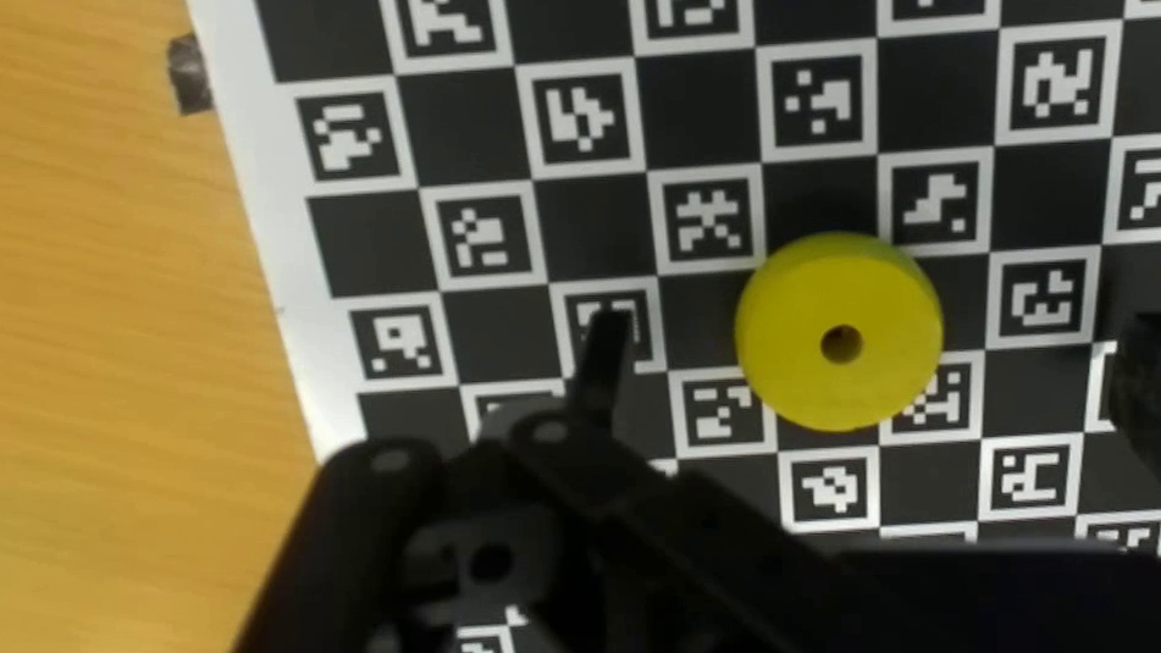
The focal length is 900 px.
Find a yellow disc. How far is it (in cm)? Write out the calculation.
Location: (836, 306)
Endpoints: (735, 331), (941, 331)
Span in pixels = 941 − 735 = 206 px
Physical span ≈ 3.6 cm
Distance = focal length × physical span / span in pixels = 900 × 3.6 / 206 = 15.7 cm
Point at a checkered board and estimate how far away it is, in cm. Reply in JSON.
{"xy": [647, 22], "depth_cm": 14.5}
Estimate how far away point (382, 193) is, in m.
0.155
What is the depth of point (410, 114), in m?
0.150
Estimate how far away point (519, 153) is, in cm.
15.2
